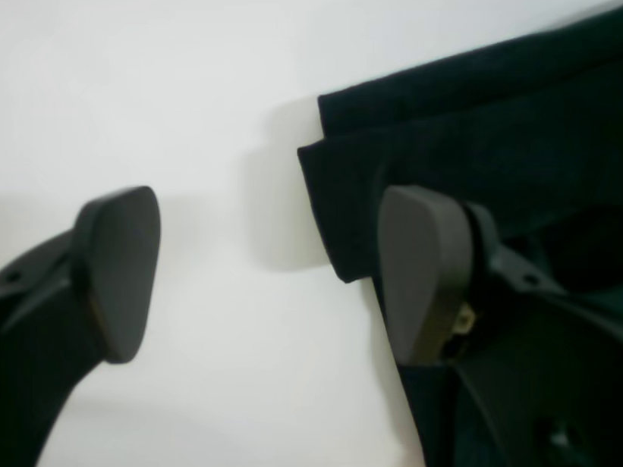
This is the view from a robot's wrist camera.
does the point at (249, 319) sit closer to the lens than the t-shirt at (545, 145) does No
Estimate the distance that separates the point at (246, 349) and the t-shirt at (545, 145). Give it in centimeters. 16 cm
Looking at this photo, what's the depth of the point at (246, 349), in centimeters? 21 cm
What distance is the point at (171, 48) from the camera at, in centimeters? 17 cm
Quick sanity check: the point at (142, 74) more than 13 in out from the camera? No
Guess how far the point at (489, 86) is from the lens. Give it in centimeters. 17 cm
